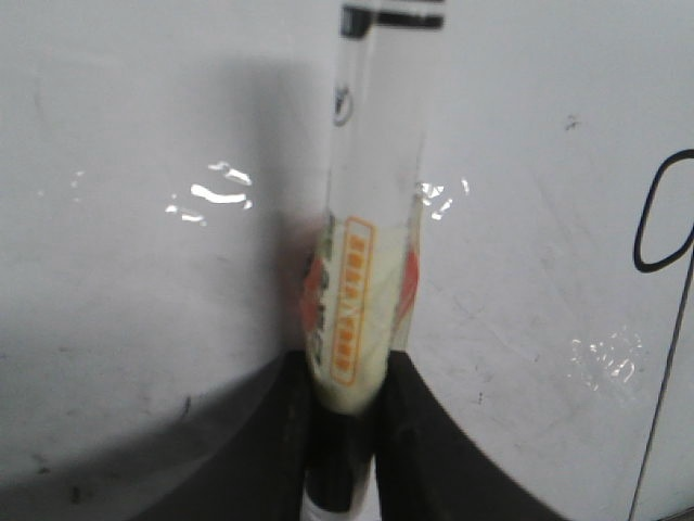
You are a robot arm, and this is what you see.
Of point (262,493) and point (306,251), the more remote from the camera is point (306,251).
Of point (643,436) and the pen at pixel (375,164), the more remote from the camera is point (643,436).
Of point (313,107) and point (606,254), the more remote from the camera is point (606,254).
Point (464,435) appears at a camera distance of 3.3 inches.
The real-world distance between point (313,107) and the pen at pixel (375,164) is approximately 1.2 inches.
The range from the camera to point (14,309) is 3.5 inches.
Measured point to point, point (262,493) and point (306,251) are 2.0 inches apart.
